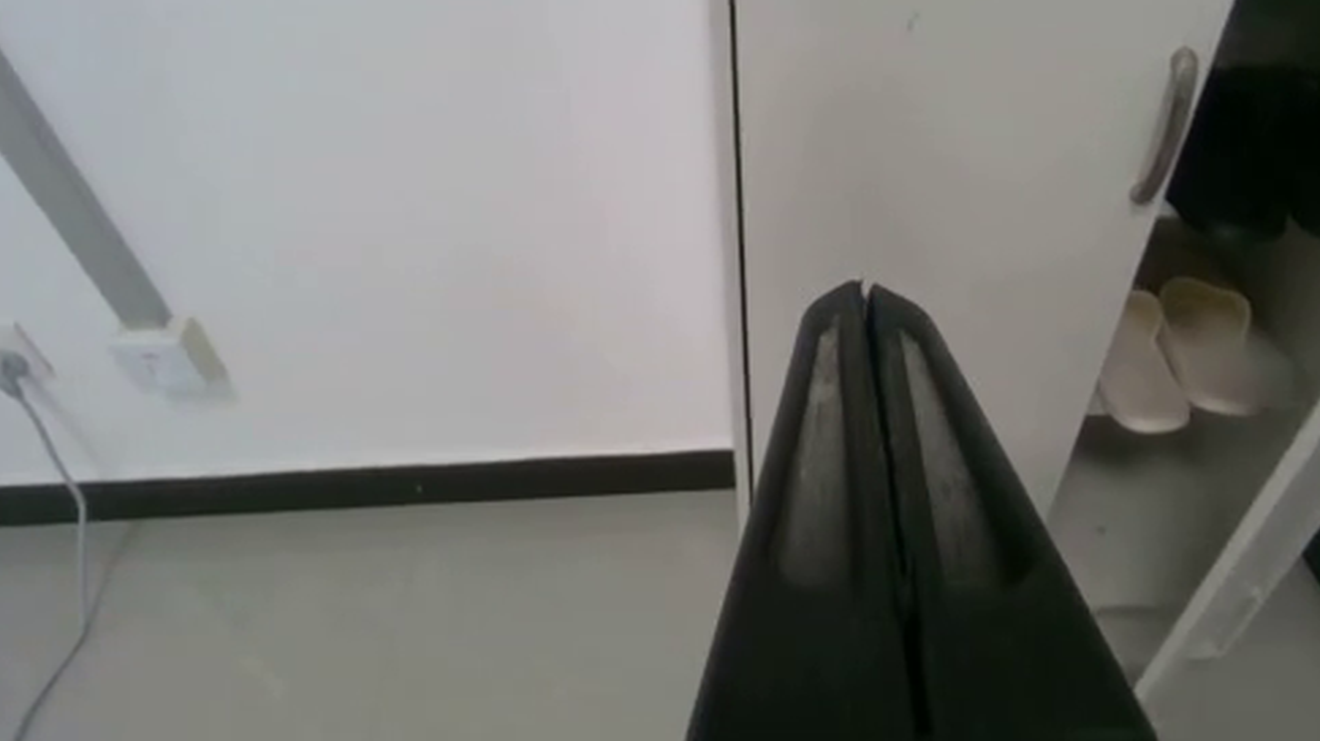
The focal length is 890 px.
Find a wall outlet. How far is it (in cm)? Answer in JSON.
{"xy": [164, 356], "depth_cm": 91.2}
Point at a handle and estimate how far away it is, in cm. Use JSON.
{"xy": [1185, 66], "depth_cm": 46.6}
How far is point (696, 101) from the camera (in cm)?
76.7
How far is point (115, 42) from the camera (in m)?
0.720
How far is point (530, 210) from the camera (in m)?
0.849
